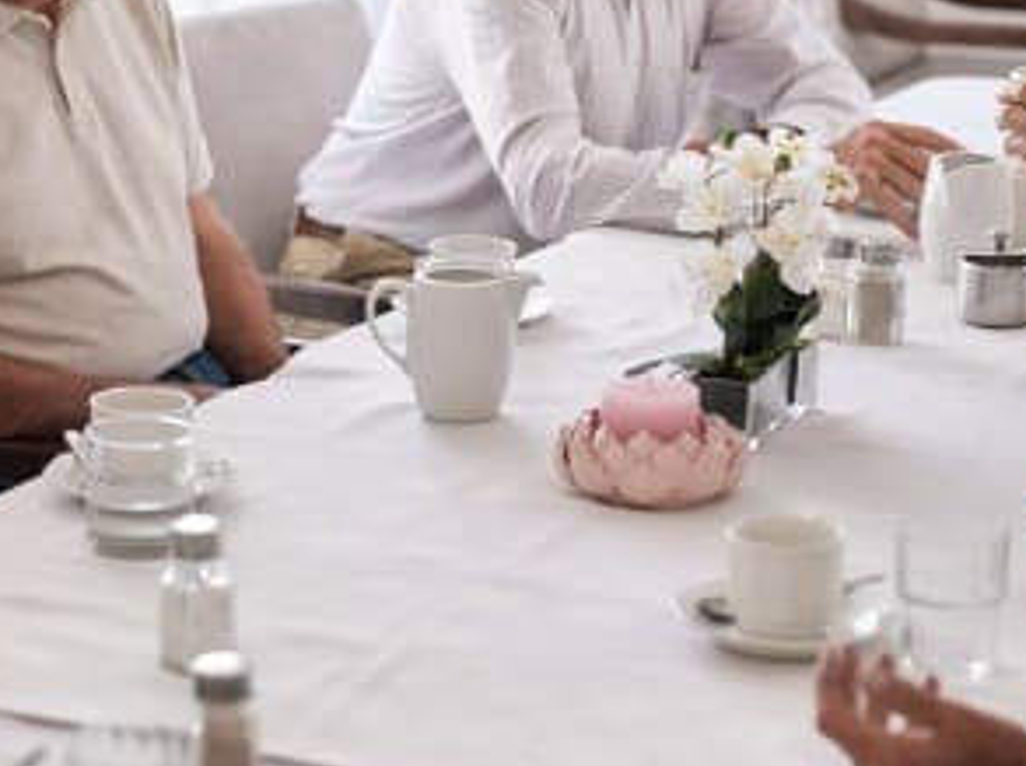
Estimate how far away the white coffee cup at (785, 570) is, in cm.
193.4
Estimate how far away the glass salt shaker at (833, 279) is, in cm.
284.4
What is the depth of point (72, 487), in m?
2.307
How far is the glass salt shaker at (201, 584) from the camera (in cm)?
191.2
